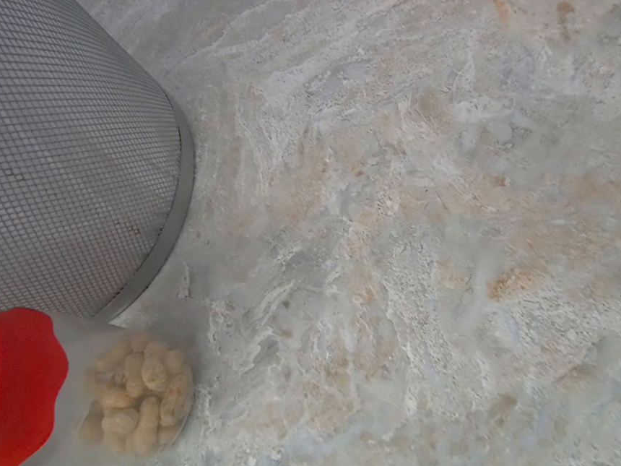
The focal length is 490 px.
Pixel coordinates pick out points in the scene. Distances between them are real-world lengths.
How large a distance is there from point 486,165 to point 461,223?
39mm

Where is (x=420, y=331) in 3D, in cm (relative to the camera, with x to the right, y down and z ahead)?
(6.6, 5.4, 27.9)

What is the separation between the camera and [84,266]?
324 mm

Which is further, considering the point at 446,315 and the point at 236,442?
the point at 236,442

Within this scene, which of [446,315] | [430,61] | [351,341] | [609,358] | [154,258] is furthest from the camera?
[154,258]

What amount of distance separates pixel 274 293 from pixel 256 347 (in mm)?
33

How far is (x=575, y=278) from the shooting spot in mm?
249

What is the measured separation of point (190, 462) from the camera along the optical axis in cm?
31.7

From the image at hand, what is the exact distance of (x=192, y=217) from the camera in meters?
0.374

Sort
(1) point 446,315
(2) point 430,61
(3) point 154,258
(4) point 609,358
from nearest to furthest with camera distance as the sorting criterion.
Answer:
(4) point 609,358, (1) point 446,315, (2) point 430,61, (3) point 154,258

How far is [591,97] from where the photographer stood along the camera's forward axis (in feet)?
0.900

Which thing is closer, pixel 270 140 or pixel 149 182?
pixel 149 182

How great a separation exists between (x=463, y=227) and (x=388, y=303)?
6.3 centimetres

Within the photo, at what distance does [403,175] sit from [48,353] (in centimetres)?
20.7

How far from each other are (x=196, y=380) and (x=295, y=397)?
0.071 meters

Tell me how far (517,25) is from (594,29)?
0.164ft

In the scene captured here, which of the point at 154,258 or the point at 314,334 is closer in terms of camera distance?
the point at 314,334

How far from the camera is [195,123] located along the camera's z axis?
40.2cm

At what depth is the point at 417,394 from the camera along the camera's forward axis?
270 millimetres

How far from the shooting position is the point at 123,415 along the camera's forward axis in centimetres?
28.9

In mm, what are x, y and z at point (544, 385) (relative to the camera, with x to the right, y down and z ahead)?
(126, 77, 242)

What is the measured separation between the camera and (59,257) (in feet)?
1.011

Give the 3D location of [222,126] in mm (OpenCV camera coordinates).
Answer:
(-63, -75, 390)
